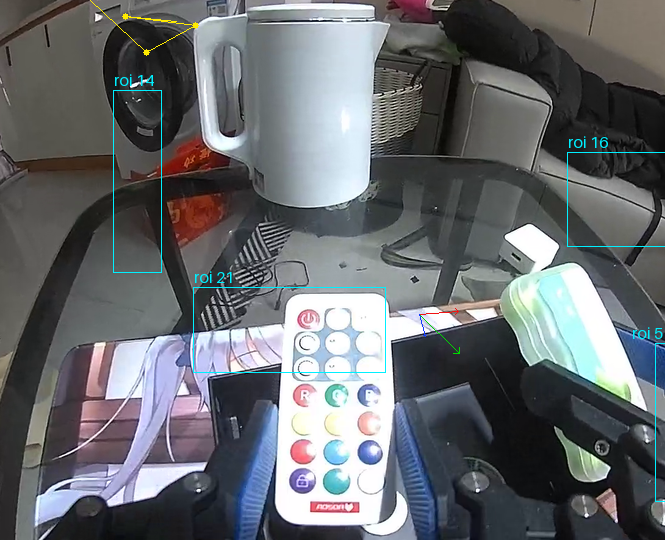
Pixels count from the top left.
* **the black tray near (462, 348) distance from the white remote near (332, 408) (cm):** 11.8
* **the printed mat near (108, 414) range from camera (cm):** 21.8
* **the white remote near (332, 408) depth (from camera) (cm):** 12.0
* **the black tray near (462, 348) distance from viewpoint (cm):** 21.0
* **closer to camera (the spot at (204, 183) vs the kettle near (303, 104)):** kettle near (303, 104)
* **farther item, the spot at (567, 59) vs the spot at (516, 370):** spot at (567, 59)
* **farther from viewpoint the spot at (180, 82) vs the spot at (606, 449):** spot at (180, 82)
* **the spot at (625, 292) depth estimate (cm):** 33.6
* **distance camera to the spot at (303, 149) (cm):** 38.0
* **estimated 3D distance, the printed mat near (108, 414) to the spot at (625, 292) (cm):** 51.9
